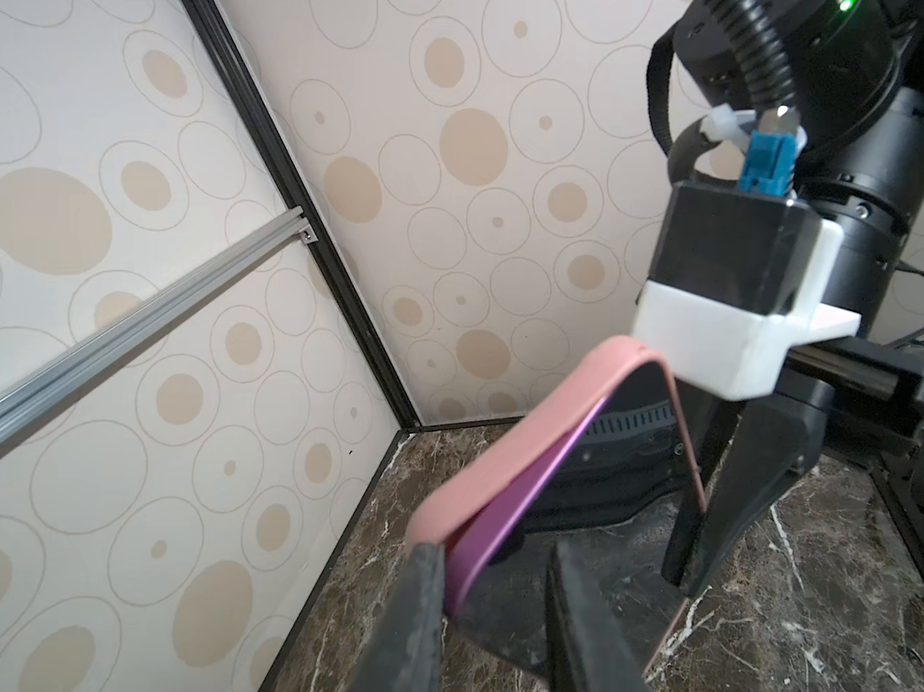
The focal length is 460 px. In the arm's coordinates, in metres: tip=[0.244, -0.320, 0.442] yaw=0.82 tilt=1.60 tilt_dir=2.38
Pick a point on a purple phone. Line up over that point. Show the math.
Purple phone: at (519, 502)
Spot straight below the gripper: (489, 567)
Offset right in the picture: about 0.010 m
Offset up in the picture: about 0.002 m
Picture right, in the arm's axes = (cos(yaw), sin(yaw)) = (cos(0.82), sin(0.82)) = (0.682, 0.731)
Picture up, in the arm's axes = (-sin(yaw), cos(yaw)) = (-0.731, 0.682)
Move = offset right * picture right + offset up * picture up = 0.010 * (0.682, 0.731) + 0.002 * (-0.731, 0.682) = (0.005, 0.009) m
Goal = tip + move = (0.244, -0.320) + (0.005, 0.009) = (0.249, -0.311) m
Distance to move = sqrt(0.005^2 + 0.009^2) = 0.010 m
Lined up before moving (within 0.02 m)? 0.010 < 0.02, so yes
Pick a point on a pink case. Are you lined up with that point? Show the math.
Pink case: at (519, 445)
Spot straight below the gripper: (489, 567)
Offset right in the picture: about 0.012 m
Offset up in the picture: about 0.012 m
Picture right, in the arm's axes = (cos(yaw), sin(yaw)) = (cos(0.82), sin(0.82)) = (0.682, 0.731)
Picture up, in the arm's axes = (-sin(yaw), cos(yaw)) = (-0.731, 0.682)
Move = offset right * picture right + offset up * picture up = 0.012 * (0.682, 0.731) + 0.012 * (-0.731, 0.682) = (-0.001, 0.017) m
Goal = tip + move = (0.244, -0.320) + (-0.001, 0.017) = (0.243, -0.303) m
Distance to move = sqrt((-0.001)^2 + 0.017^2) = 0.017 m
Lined up (within 0.02 m)? 0.017 < 0.02, so yes
